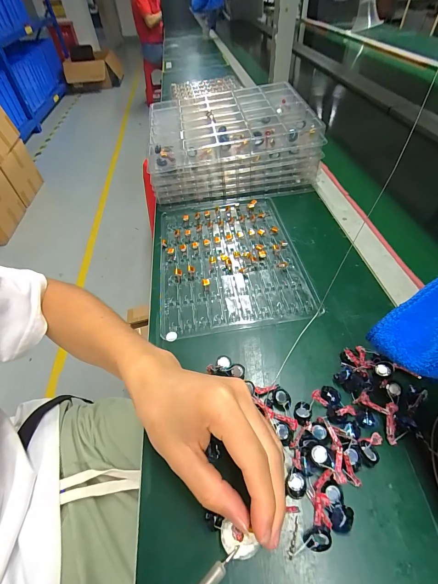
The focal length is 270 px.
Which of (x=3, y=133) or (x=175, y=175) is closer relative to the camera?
(x=175, y=175)

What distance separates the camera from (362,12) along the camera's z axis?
1577 mm

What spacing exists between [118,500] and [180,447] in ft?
0.796

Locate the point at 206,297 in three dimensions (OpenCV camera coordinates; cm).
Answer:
(-1.6, 0.7, 35.6)

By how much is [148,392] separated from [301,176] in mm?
450

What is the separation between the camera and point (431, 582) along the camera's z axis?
18.5 centimetres

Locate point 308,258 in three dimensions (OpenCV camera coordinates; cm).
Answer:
(13.0, -4.9, 39.7)

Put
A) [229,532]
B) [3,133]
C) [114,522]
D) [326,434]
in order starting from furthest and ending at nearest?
[3,133] > [114,522] > [326,434] > [229,532]

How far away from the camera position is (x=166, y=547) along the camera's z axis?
8.60 inches

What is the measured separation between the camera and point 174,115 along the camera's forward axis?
21.22 inches

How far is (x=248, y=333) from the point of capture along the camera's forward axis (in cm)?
31.9

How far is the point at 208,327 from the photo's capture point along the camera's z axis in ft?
1.075

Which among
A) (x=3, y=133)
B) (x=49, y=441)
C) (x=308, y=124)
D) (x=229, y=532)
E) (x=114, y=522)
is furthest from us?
(x=3, y=133)

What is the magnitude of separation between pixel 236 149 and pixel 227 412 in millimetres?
439

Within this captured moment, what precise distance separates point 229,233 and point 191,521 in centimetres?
35.6

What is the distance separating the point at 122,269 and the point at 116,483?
1.671 meters

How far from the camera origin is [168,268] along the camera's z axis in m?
0.404

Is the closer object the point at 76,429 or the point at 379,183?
the point at 76,429

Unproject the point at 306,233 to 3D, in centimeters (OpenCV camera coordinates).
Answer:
(13.8, -9.2, 43.4)

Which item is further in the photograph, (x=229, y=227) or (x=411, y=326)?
(x=229, y=227)

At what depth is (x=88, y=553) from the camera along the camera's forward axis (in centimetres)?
31.7

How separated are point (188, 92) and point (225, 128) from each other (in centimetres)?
41.6

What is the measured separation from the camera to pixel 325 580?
0.623 feet
